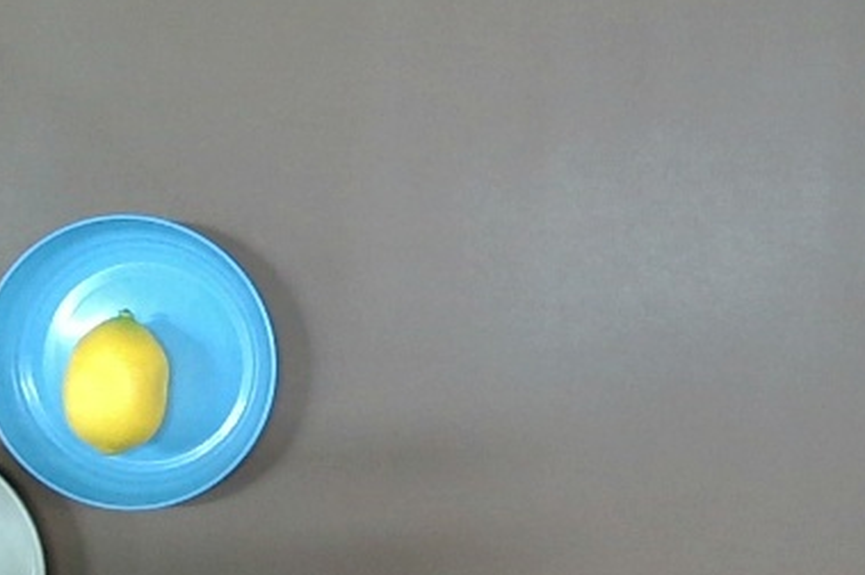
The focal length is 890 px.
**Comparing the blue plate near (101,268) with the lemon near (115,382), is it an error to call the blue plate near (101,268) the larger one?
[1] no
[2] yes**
1

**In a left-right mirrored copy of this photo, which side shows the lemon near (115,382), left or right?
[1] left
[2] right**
2

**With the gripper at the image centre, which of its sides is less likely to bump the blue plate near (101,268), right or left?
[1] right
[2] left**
1

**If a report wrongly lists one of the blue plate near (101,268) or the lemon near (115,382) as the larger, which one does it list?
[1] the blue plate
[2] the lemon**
2

